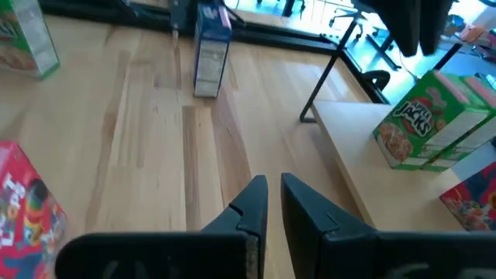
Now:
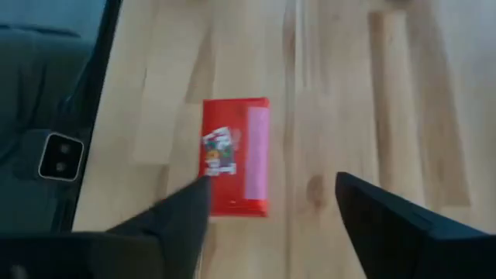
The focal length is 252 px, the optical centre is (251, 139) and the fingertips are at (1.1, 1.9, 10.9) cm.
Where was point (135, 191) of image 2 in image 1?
out of view
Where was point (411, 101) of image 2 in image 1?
[215, 166]
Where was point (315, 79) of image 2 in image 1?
[131, 156]
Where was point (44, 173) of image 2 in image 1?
out of view
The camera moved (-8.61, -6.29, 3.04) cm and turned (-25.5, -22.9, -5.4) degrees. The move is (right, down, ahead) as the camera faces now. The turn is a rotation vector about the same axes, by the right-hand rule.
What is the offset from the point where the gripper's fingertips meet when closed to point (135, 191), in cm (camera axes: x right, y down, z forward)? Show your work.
Match in image 1: out of view, so can't triangulate
Estimated depth ≈ 26.4 cm
Right of the camera ≈ -12.3 cm
Down from the camera ≈ 5.4 cm
From the fingertips = (right, down, depth) - fingertips = (-12.3, 5.4, 26.4) - (1.1, 1.9, 10.9) = (-13.4, 3.5, 15.5) cm
Would the fingertips close on that exact spot? no
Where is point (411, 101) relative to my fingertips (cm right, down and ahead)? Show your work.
Match in image 1: (215, 166)
Lens distortion: small
Without the rotation = (215, 166) rotated by (25.5, 22.9, 5.4) degrees = (323, 49)
Shift in x = 323 - 411 = -88 px
Pixels from centre = 323 - 251 = 72 px
Depth = (focal length · move right - pixels from centre · move ahead) / shift = (252 · (-8.61) - 72 · 3.04) / (-88) = (-2169.72 - 218.88) / (-88) = -2388.6 / (-88) = 27.1 cm
Right of the camera = (x - centre x) · depth / focal length = (411 - 251) · 27.1 / 252 = 17.2 cm
Down from the camera = (y - centre y) · depth / focal length = (101 - 139) · 27.1 / 252 = -4.1 cm
From the fingertips = (right, down, depth) - fingertips = (17.2, -4.1, 27.1) - (1.1, 1.9, 10.9) = (16.1, -6.0, 16.2) cm
Would the fingertips close on that exact spot? no
